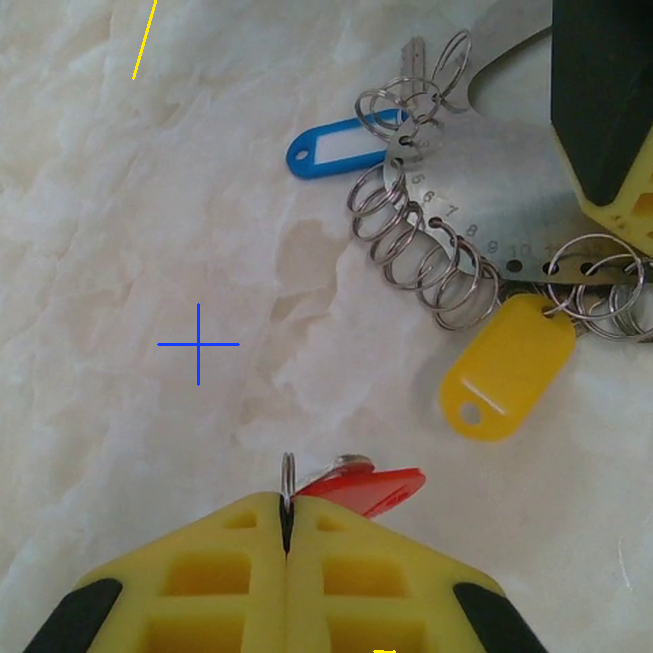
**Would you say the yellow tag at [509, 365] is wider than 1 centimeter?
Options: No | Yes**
Yes

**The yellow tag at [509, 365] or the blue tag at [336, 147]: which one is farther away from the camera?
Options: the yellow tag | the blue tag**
the blue tag

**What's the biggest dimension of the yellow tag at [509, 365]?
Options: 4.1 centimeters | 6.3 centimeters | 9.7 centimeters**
4.1 centimeters

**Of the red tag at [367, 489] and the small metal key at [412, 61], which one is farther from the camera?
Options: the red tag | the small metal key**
the small metal key

